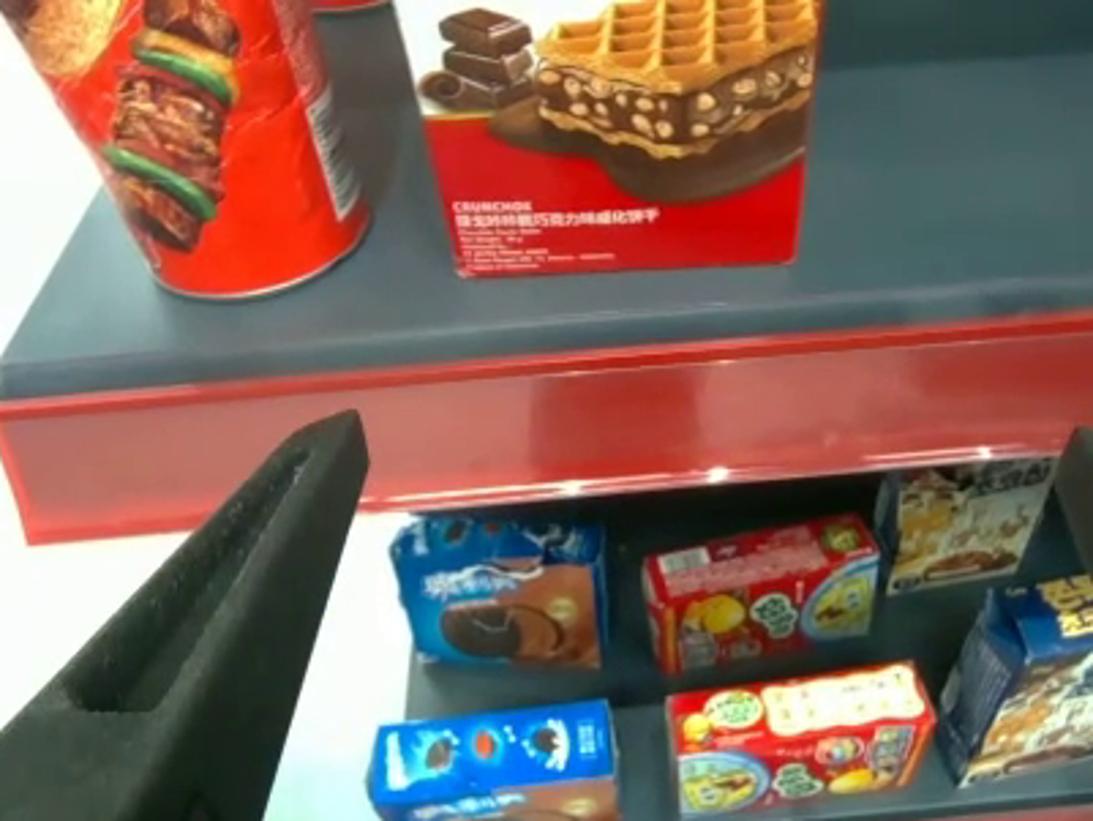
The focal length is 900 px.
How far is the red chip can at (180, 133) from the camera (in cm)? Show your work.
Actual size: about 6.1 cm
Opposite edges: (95, 157), (332, 92)
Size in pixels = sqrt((332 - 95)^2 + (157 - 92)^2) = 246 px
Distance from the camera = focal length * actual size / size in pixels = 900 * 6.1 / 246 = 22.3 cm
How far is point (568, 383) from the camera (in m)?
0.231
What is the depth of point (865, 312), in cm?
23.8
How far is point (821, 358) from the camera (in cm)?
23.2
